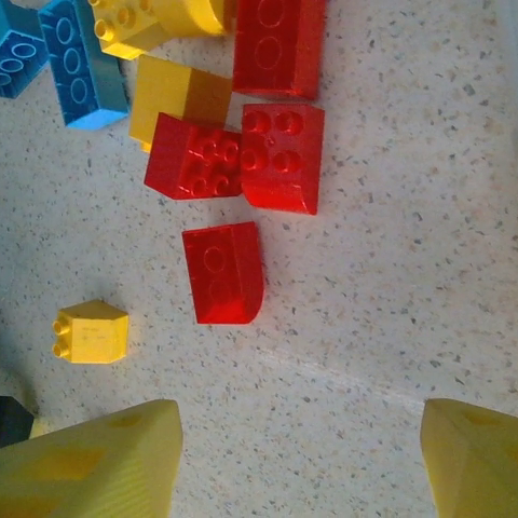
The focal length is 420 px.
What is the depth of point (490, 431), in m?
0.072
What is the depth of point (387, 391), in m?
0.199
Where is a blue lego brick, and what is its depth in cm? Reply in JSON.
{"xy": [90, 81], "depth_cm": 22.5}
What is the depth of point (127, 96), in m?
0.238
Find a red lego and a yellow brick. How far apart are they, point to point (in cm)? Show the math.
Red lego: at (223, 254), depth ≈ 20.0 cm
Yellow brick: at (178, 91), depth ≈ 18.4 cm
Gap across the image ≈ 7.3 cm
Depth gap = 20.0 - 18.4 = 1.6 cm
Total distance = √(gap across the image² + depth gap²) = √(7.3² + 1.6²) = 7.5 cm
